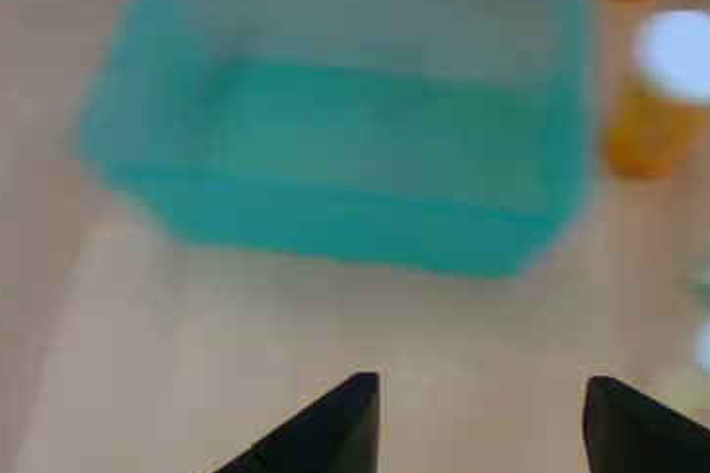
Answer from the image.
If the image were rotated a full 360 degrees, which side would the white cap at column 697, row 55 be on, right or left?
right
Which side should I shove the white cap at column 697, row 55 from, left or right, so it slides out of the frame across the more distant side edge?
right
